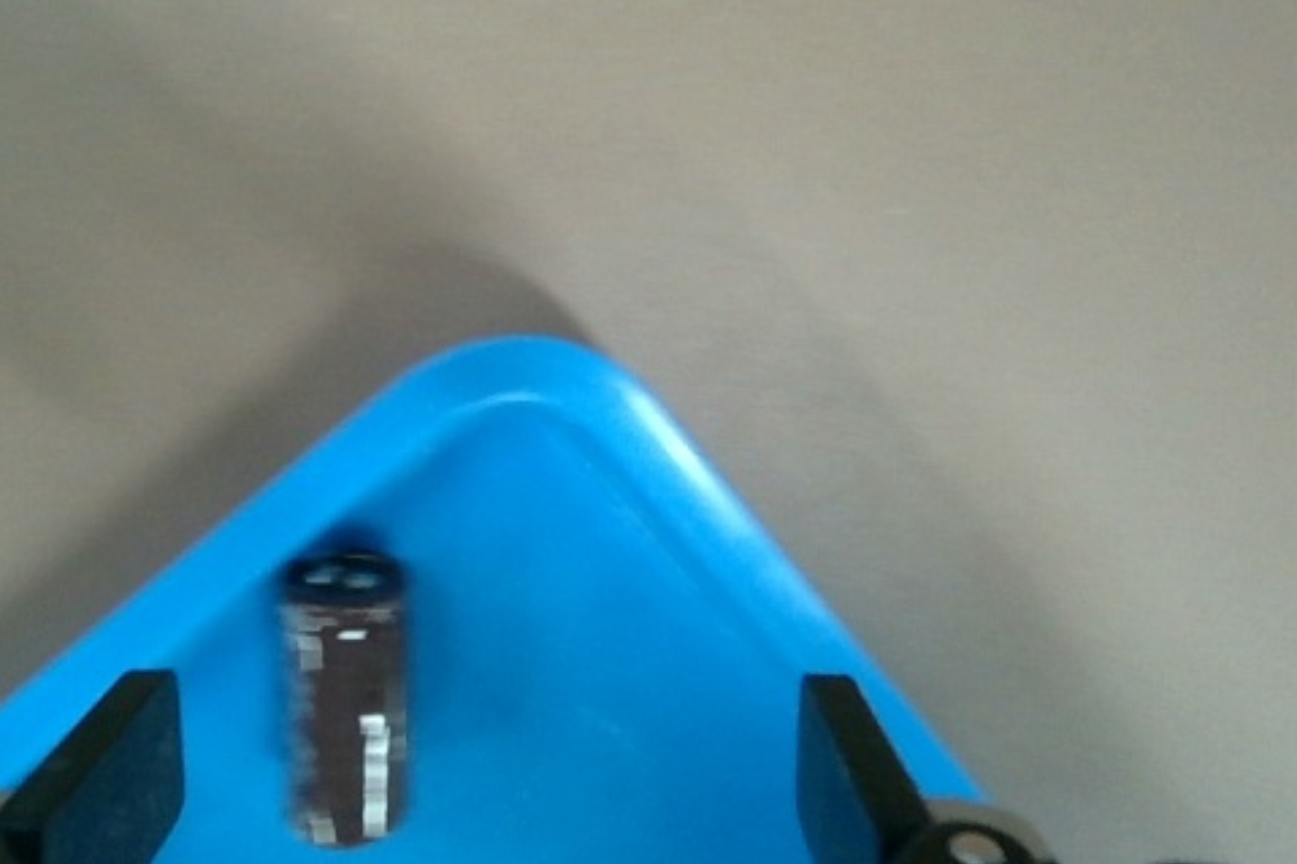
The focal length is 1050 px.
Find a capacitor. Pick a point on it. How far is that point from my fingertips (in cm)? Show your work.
Where the fingertips would meet: pixel (489, 731), depth ≈ 16.4 cm
Capacitor: pixel (345, 694), depth ≈ 22.6 cm
Ahead = object depth - fingertip depth = 22.6 - 16.4 = 6.2 cm
Right of the fingertips ≈ -3.5 cm
Down from the fingertips ≈ 1.6 cm
Distance = √(ahead² + right² + down²) = √(6.2² + (-3.5)² + 1.6²) = 7.3 cm
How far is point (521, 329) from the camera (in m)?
0.243
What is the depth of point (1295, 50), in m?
0.248
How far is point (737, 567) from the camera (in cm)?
22.7
